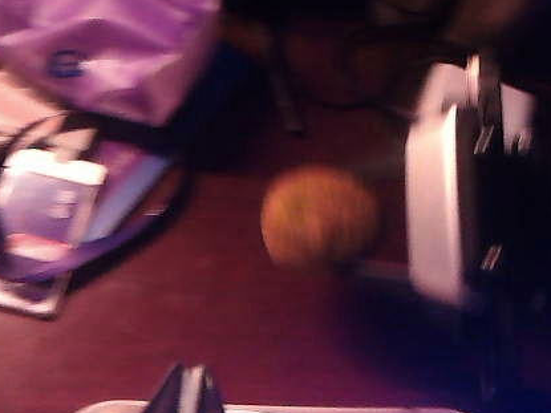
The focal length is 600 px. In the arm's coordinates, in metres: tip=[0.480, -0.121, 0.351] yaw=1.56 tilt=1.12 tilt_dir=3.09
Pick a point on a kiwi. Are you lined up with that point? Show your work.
Kiwi: at (317, 219)
Where the gripper would land if lowered straight down: below the picture
Offset right in the picture ≈ 0.063 m
Offset up in the picture ≈ 0.126 m
Picture right, in the arm's axes = (cos(yaw), sin(yaw)) = (cos(1.56), sin(1.56)) = (0.011, 1.000)
Picture up, in the arm's axes = (-sin(yaw), cos(yaw)) = (-1.000, 0.011)
Move = offset right × picture right + offset up × picture up = 0.063 × (0.011, 1.000) + 0.126 × (-1.000, 0.011) = (-0.125, 0.064) m
New position = tip + move = (0.480, -0.121) + (-0.125, 0.064) = (0.355, -0.057) m
Length of the move = √((-0.125)² + 0.064²) = 0.140 m
Lined up (within 0.02 m)? 0.140 ≥ 0.02, so no
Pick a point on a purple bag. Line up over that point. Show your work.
Purple bag: at (98, 28)
Where the gripper would land if lowered straight down: below the picture
Offset right in the picture ≈ -0.074 m
Offset up in the picture ≈ 0.256 m
Picture right, in the arm's axes = (cos(yaw), sin(yaw)) = (cos(1.56), sin(1.56)) = (0.011, 1.000)
Picture up, in the arm's axes = (-sin(yaw), cos(yaw)) = (-1.000, 0.011)
Move = offset right × picture right + offset up × picture up = -0.074 × (0.011, 1.000) + 0.256 × (-1.000, 0.011) = (-0.257, -0.071) m
New position = tip + move = (0.480, -0.121) + (-0.257, -0.071) = (0.223, -0.192) m
Length of the move = √((-0.257)² + (-0.071)²) = 0.267 m
Lined up already (within 0.02 m)? 0.267 ≥ 0.02, so no
